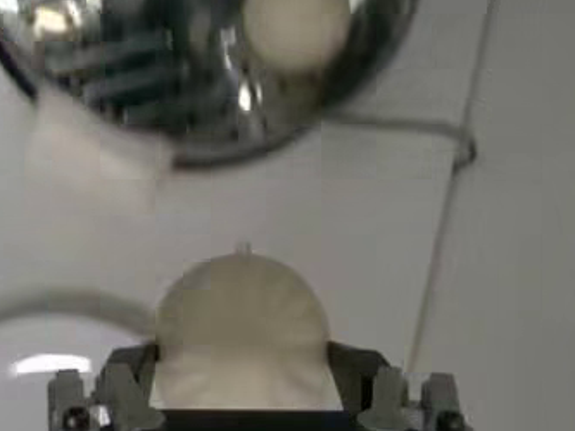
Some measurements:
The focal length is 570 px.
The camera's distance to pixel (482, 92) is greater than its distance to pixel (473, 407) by five inches.
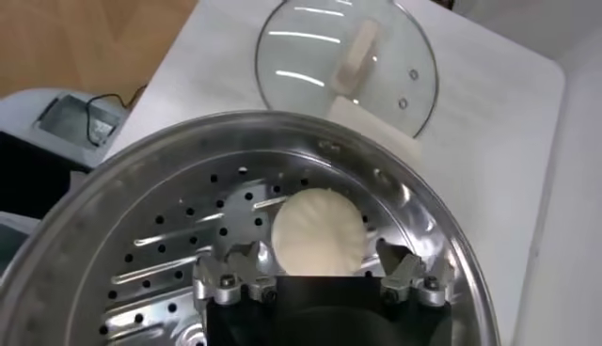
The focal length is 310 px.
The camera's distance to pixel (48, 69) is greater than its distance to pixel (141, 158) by thirty-four inches.
